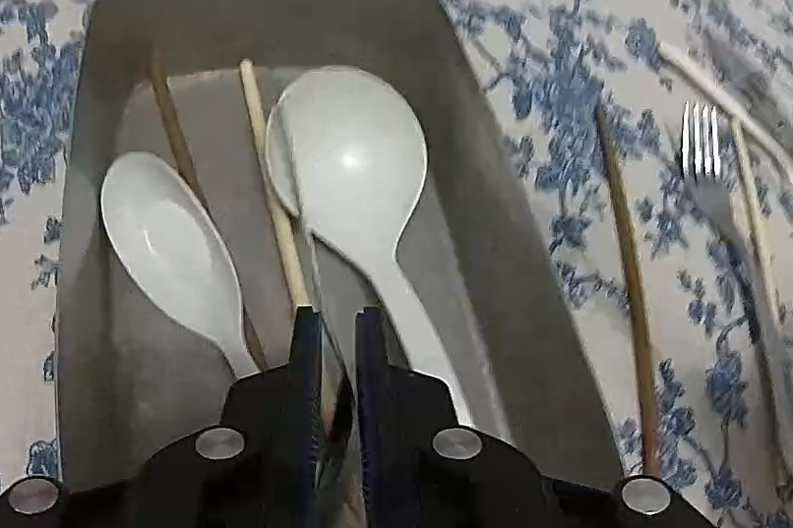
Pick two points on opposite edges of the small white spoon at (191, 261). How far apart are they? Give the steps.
Physical span ~ 3.0 cm
Edges: (141, 293), (223, 241)
Apparent span = sqrt((223 - 141)**2 + (293 - 241)**2) = 97 px
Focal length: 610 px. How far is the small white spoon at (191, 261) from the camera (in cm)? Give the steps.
Depth = focal length * physical span / apparent span = 610 * 3.0 / 97 = 18.9 cm
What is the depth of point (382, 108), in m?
0.213
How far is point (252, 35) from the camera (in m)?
0.231
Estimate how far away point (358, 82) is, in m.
0.214
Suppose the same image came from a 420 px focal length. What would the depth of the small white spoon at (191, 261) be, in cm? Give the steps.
Depth = focal length * physical span / apparent span = 420 * 3.0 / 97 = 13.0 cm
